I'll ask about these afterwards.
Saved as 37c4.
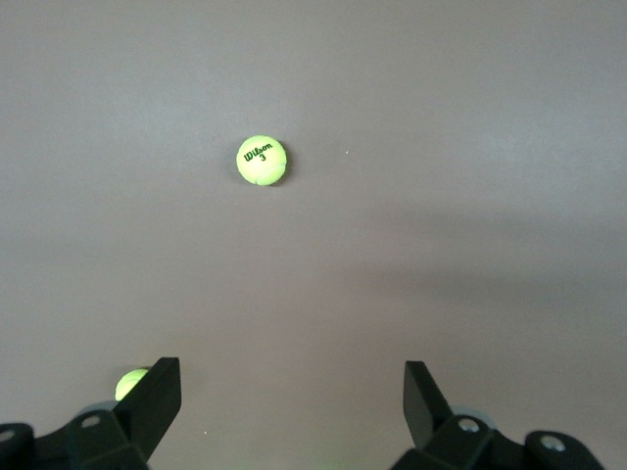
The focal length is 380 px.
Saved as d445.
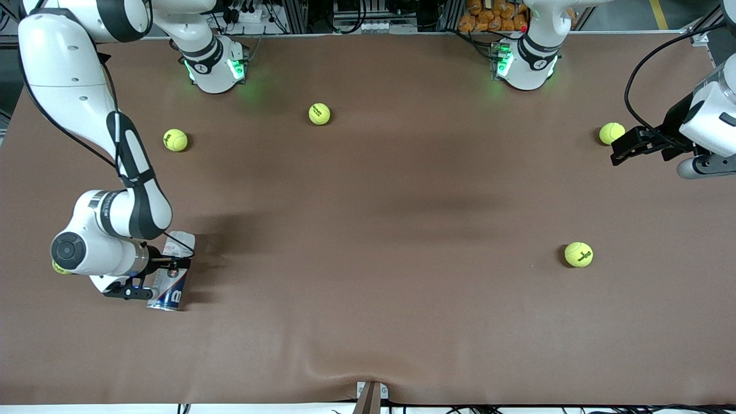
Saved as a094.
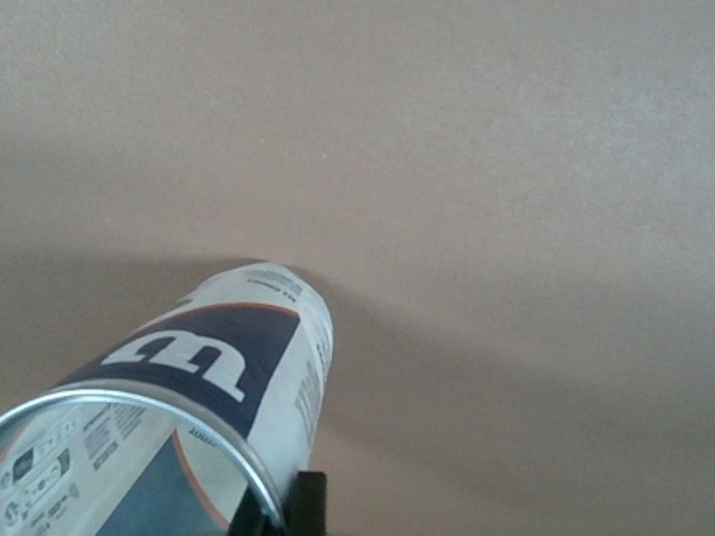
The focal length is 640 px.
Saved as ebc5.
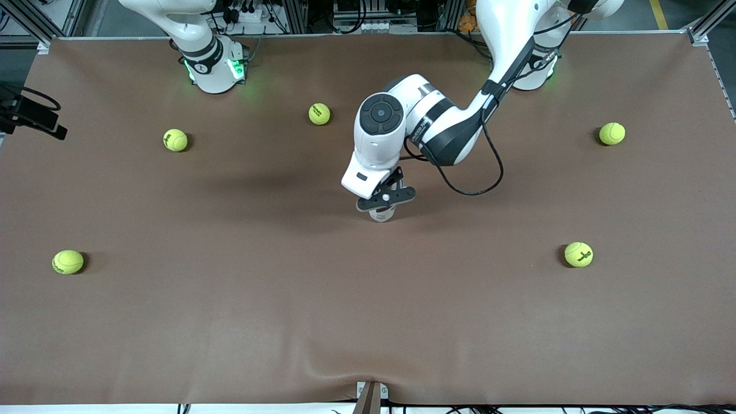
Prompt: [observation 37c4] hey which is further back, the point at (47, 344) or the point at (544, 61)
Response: Measured from the camera, the farther of the point at (47, 344) and the point at (544, 61) is the point at (47, 344).

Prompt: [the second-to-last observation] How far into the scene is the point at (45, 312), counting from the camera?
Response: The camera is separated from the point at (45, 312) by 32.6cm.

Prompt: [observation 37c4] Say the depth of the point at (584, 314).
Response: The camera is separated from the point at (584, 314) by 60.0cm.

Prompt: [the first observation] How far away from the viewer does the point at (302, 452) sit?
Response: By my estimate, the point at (302, 452) is 66.0cm from the camera.

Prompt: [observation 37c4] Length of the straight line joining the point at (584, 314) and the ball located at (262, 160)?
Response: The estimated distance from the ball located at (262, 160) to the point at (584, 314) is 55.6cm.

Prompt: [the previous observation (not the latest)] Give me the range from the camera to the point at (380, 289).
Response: Measured from the camera, the point at (380, 289) is 33.5cm away.

